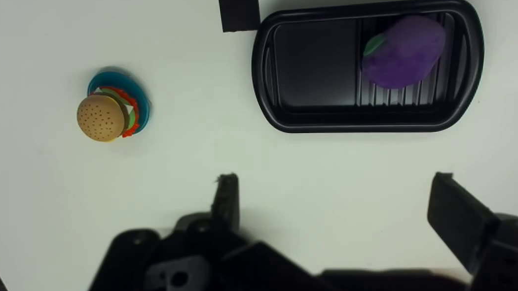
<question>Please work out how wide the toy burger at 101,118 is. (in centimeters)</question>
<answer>Around 8.7 centimeters, I'd say.</answer>
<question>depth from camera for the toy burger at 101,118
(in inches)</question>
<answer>I'd estimate 19.4 inches.</answer>
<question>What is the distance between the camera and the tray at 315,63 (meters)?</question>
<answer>Somewhere near 0.463 meters.</answer>
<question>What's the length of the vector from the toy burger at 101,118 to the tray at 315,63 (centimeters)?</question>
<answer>Approximately 29.7 centimeters.</answer>
